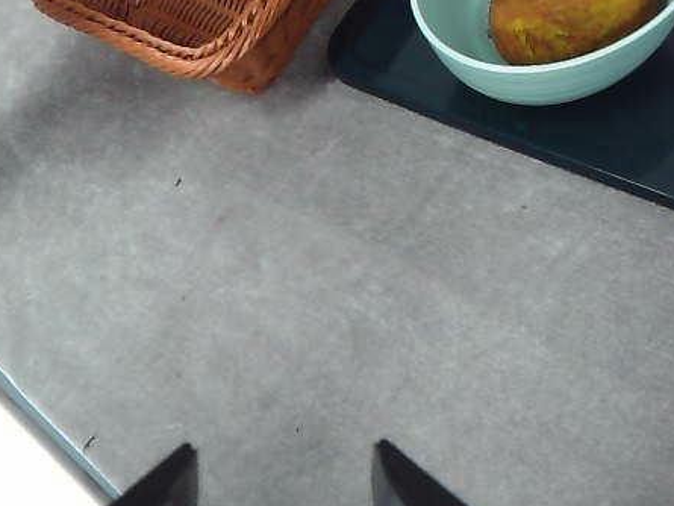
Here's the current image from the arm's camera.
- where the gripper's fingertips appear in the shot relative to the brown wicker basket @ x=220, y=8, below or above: Below.
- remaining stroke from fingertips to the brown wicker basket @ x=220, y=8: 366 mm.
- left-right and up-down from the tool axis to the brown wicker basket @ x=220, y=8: 39 mm to the left / 88 mm up.
